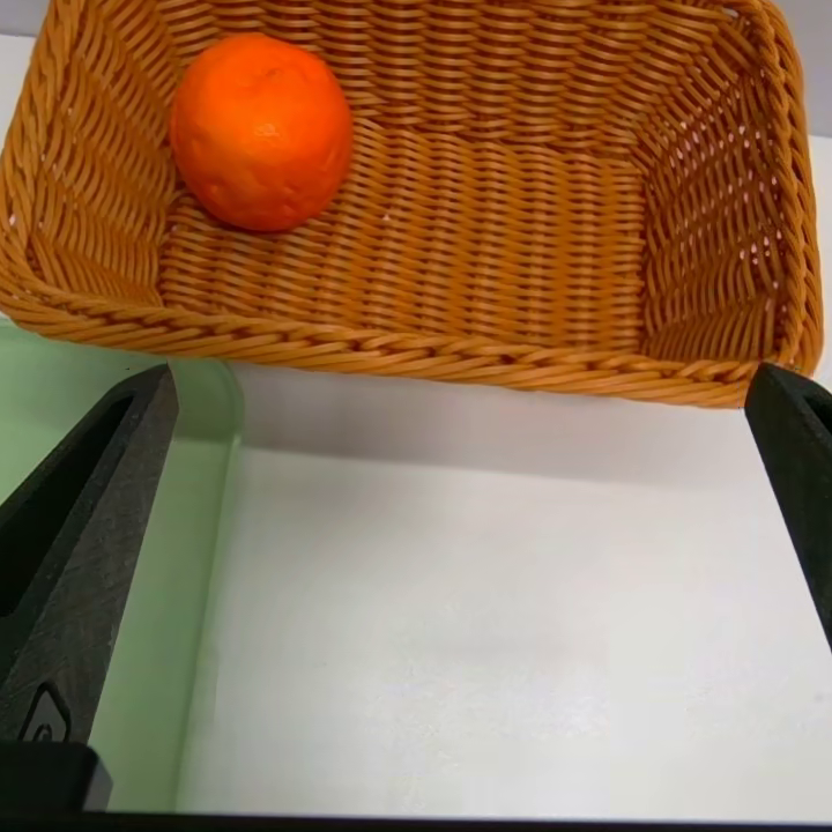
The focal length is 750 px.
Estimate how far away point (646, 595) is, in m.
0.324
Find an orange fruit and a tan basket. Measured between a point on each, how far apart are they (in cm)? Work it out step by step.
Orange fruit: at (262, 119), depth ≈ 28.1 cm
Tan basket: at (559, 240), depth ≈ 35.6 cm
Offset in the image plane ≈ 13.1 cm
Depth offset = 35.6 − 28.1 = 7.5 cm
Distance = √(offset in the image plane² + depth offset²) = √(13.1² + 7.5²) = 15.1 cm
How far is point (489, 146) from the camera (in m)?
0.368
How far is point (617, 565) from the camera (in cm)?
32.7
